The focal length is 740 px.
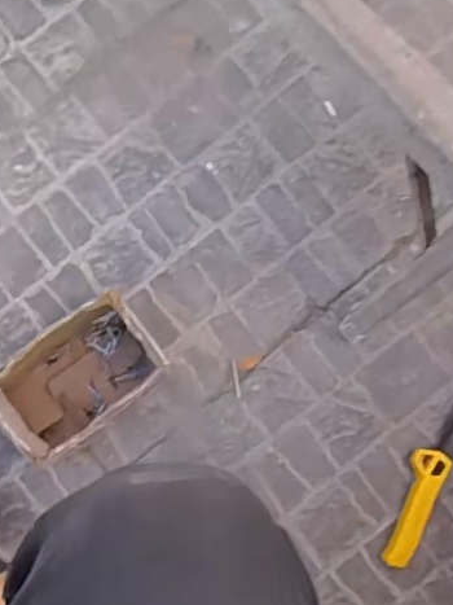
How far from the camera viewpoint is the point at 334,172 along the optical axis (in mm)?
678

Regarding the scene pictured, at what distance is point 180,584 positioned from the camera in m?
0.314

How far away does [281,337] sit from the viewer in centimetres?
66.8

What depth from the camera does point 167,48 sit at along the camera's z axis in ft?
2.240

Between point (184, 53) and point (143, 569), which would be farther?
point (184, 53)

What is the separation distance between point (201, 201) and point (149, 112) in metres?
0.093

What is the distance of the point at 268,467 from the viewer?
2.147 feet

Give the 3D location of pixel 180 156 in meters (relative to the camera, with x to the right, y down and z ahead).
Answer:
(-0.042, -0.131, 0.676)

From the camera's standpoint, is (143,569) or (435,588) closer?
(143,569)

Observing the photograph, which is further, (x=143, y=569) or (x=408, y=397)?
(x=408, y=397)

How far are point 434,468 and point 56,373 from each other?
0.337 meters

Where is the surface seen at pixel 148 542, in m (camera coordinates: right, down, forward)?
(-0.034, 0.104, 0.313)

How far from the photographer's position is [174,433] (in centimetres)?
65.0

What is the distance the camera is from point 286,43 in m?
0.672

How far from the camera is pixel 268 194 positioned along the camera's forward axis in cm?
67.8

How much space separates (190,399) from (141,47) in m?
0.320

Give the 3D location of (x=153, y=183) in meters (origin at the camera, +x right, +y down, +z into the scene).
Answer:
(-0.066, -0.107, 0.674)

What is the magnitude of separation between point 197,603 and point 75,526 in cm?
6.5

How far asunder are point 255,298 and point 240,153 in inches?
5.11

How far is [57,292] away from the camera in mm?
659

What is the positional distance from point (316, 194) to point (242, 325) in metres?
0.134
